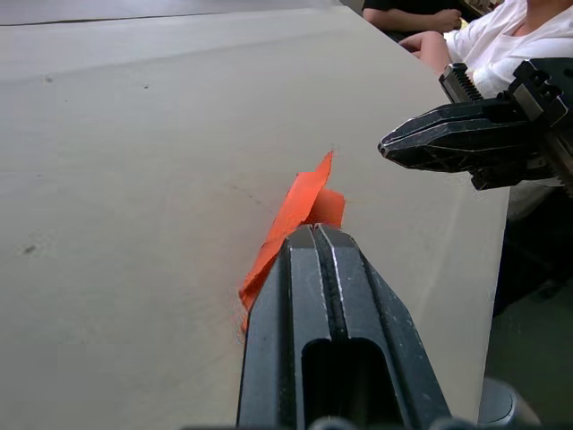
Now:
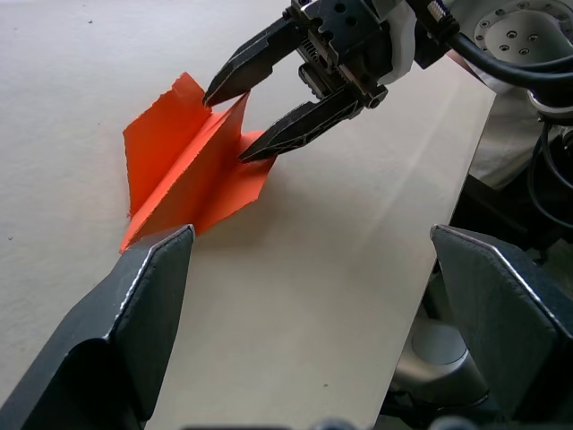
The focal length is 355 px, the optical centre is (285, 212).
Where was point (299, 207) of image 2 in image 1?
hidden
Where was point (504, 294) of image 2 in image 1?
on the gripper
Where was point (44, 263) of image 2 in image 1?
[123, 352]
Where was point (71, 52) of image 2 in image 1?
[129, 117]
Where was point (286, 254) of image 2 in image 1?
hidden
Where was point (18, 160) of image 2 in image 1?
[90, 238]
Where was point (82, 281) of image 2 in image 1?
[161, 370]
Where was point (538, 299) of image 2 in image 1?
on the gripper
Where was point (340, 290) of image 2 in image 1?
hidden
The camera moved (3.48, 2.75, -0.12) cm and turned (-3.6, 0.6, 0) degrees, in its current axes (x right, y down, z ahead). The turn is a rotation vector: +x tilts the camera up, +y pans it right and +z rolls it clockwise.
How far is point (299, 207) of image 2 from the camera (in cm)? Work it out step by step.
In image 1: hidden, so can't triangulate
Depth by eye ≈ 23.8 cm
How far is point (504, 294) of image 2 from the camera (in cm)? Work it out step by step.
In image 1: it moves with the camera, so can't triangulate
Depth by eye ≈ 6.9 cm
